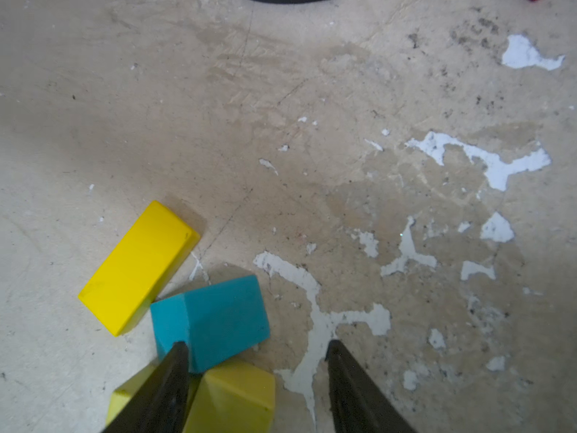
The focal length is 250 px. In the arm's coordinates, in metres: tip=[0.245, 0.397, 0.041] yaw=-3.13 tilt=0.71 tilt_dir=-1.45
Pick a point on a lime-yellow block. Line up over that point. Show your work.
Lime-yellow block: at (233, 402)
Spot straight below the gripper: (257, 343)
Error right in the picture ~ -0.007 m
Error up in the picture ~ -0.016 m
Picture right, in the arm's axes = (cos(yaw), sin(yaw)) = (cos(-3.13), sin(-3.13)) = (-1.000, -0.012)
Picture up, in the arm's axes = (-sin(yaw), cos(yaw)) = (0.012, -1.000)
Move = error right * picture right + error up * picture up = -0.007 * (-1.000, -0.012) + (-0.016) * (0.012, -1.000) = (0.007, 0.016) m
Goal = tip + move = (0.245, 0.397) + (0.007, 0.016) = (0.252, 0.413) m
Distance to move = sqrt(0.007**2 + 0.016**2) = 0.017 m
Lined up before the move (within 0.02 m)? 0.017 < 0.02, so yes
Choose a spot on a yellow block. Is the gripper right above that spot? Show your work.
Yellow block: at (126, 284)
Spot straight below the gripper: (257, 343)
Error right in the picture ~ -0.062 m
Error up in the picture ~ 0.025 m
Picture right, in the arm's axes = (cos(yaw), sin(yaw)) = (cos(-3.13), sin(-3.13)) = (-1.000, -0.012)
Picture up, in the arm's axes = (-sin(yaw), cos(yaw)) = (0.012, -1.000)
Move = error right * picture right + error up * picture up = -0.062 * (-1.000, -0.012) + 0.025 * (0.012, -1.000) = (0.062, -0.024) m
Goal = tip + move = (0.245, 0.397) + (0.062, -0.024) = (0.307, 0.373) m
Distance to move = sqrt(0.062**2 + (-0.024)**2) = 0.066 m
Lined up (within 0.02 m)? 0.066 >= 0.02, so no
